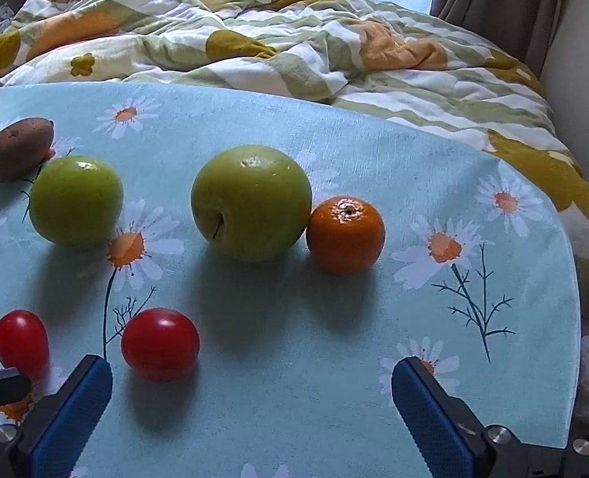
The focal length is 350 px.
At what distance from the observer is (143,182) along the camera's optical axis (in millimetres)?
197

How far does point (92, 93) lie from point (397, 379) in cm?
32.2

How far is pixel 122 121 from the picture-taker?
0.760ft

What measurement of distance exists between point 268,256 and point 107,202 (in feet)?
0.270

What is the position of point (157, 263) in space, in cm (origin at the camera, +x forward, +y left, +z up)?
(16.6, 6.9, -1.2)

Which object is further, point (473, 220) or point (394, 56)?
point (394, 56)

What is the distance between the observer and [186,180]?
19.8 cm

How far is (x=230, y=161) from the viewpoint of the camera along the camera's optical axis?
144 mm

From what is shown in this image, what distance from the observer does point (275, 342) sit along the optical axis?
5.81 inches

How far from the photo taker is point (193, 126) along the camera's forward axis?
227mm

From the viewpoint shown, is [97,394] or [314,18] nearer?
[97,394]

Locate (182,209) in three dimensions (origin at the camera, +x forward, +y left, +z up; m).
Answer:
(0.186, 0.062, 0.017)

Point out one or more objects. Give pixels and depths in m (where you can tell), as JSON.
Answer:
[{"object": "orange", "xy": [346, 235], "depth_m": 0.148}, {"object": "rumpled quilt", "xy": [249, 32]}]

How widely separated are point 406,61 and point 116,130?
0.632 meters

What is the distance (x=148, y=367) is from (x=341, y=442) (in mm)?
84

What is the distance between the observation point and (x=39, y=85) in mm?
282

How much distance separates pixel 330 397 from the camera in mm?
135

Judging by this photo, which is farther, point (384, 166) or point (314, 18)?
point (314, 18)
